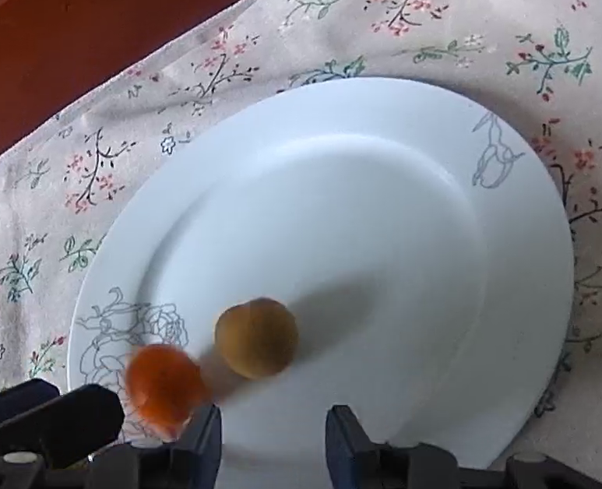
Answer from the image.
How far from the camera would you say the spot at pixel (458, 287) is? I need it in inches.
7.6 in
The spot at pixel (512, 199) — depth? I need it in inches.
7.7 in
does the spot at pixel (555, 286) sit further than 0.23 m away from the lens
no
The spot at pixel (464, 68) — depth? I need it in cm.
24.8 cm
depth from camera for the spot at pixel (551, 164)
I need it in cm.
21.3 cm
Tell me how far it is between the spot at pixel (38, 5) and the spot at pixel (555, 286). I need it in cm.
31.3 cm
